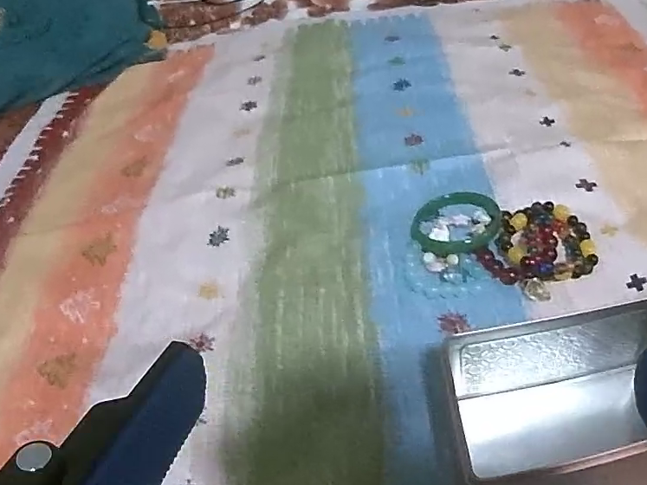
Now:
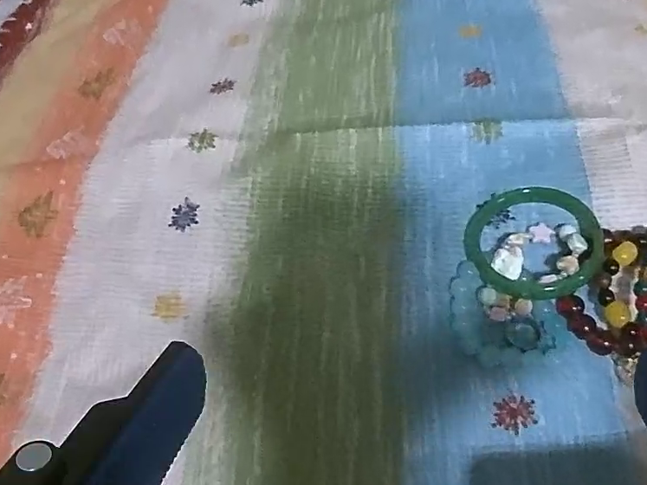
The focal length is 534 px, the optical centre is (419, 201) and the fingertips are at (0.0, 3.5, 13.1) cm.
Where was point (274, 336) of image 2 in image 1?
[286, 296]
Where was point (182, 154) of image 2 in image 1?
[211, 201]
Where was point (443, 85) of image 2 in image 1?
[389, 145]
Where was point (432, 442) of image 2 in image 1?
[399, 342]
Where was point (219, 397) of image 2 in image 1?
[250, 335]
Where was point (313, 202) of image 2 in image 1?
[307, 220]
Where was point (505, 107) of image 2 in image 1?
[431, 153]
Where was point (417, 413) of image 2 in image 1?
[386, 328]
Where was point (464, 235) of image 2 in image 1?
[409, 228]
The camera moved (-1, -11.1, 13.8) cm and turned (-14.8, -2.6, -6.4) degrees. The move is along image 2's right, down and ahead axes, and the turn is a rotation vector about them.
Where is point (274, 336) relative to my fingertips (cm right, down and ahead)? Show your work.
Match in image 1: (286, 296)
Lens distortion: small
Without the rotation = (286, 296) rotated by (14.8, 2.6, 6.4) degrees = (311, 143)
Parallax in y = 143 − 336 = -193 px
Pixels from centre = 143 − 201 = -58 px
Depth = (focal length × move down − pixels from centre × move ahead) ÷ parallax = (534 × (-11.1) − (-58) × 13.8) ÷ (-193) = (-5927.4 − (-800.4)) ÷ (-193) = -5127 ÷ (-193) = 26.6 cm
Right of the camera ≈ -7.6 cm
Down from the camera ≈ 7.1 cm
From the fingertips = (right, down, depth) − fingertips = (-7.6, 7.1, 26.6) − (0.0, 3.5, 13.1) = (-7.6, 3.6, 13.5) cm
Between the fingers? no
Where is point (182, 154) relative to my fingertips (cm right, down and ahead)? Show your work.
Match in image 1: (211, 201)
Lens distortion: noticeable, but triangulation still works here
Without the rotation = (211, 201) rotated by (14.8, 2.6, 6.4) degrees = (240, 39)
Parallax in y = 39 − 154 = -115 px
Pixels from centre = 39 − 201 = -162 px
Depth = (focal length × move down − pixels from centre × move ahead) ÷ parallax = (534 × (-11.1) − (-162) × 13.8) ÷ (-115) = (-5927.4 − (-2235.6)) ÷ (-115) = -3691.8 ÷ (-115) = 32.1 cm
Right of the camera ≈ -15.4 cm
Down from the camera ≈ -3.0 cm
From the fingertips = (right, down, depth) − fingertips = (-15.4, -3.0, 32.1) − (0.0, 3.5, 13.1) = (-15.4, -6.5, 19.0) cm
Between the fingers? no
